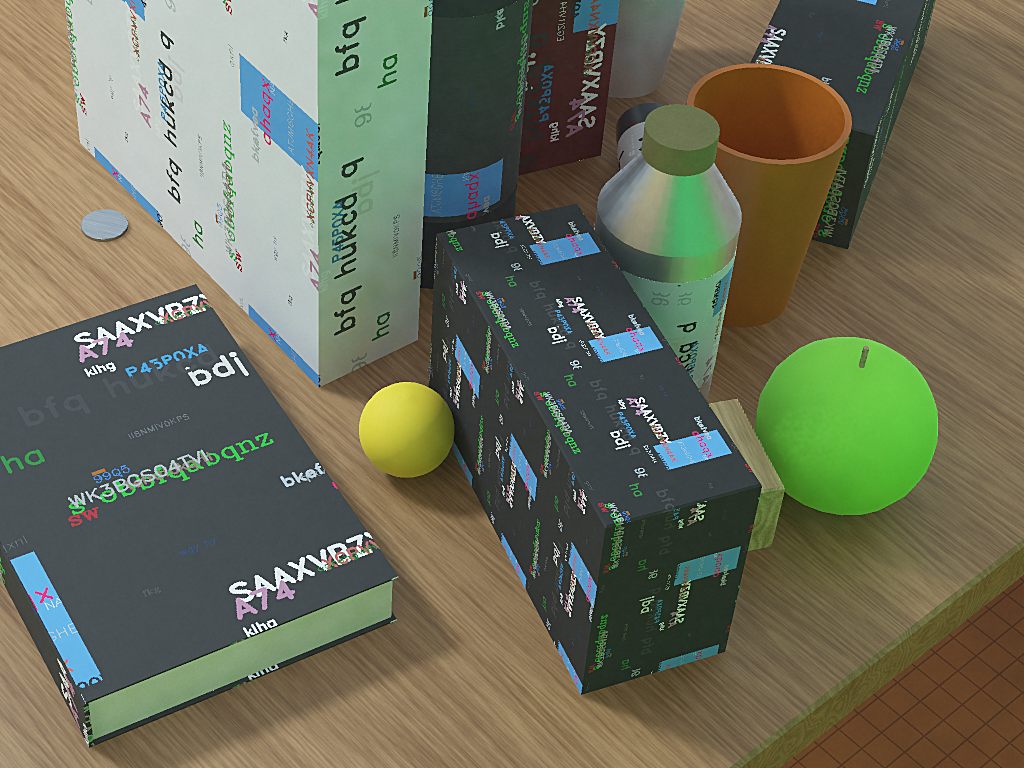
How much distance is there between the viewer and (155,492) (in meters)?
0.799

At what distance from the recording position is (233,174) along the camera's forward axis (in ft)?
2.835

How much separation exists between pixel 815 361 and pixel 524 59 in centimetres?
18.5

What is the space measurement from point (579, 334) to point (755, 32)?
382mm

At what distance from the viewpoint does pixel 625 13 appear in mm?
1006

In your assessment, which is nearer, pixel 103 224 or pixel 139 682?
pixel 139 682

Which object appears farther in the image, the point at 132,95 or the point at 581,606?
the point at 132,95

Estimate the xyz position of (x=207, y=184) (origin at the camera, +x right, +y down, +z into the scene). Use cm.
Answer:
(-13.4, -8.8, 89.0)

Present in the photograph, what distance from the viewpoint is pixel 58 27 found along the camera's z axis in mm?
1062

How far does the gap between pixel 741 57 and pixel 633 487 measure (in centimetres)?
42.7

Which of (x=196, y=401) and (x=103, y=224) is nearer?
(x=196, y=401)

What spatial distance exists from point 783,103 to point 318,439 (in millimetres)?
257

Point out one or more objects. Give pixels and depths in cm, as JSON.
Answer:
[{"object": "coin", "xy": [104, 225], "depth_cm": 94.9}, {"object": "ball", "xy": [406, 429], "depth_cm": 82.2}]

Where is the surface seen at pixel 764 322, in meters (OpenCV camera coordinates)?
(0.116, -0.028, 0.932)

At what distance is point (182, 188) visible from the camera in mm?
914

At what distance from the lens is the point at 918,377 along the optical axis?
82.5 cm

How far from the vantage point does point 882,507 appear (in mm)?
830

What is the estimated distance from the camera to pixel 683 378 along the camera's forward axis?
0.762 metres
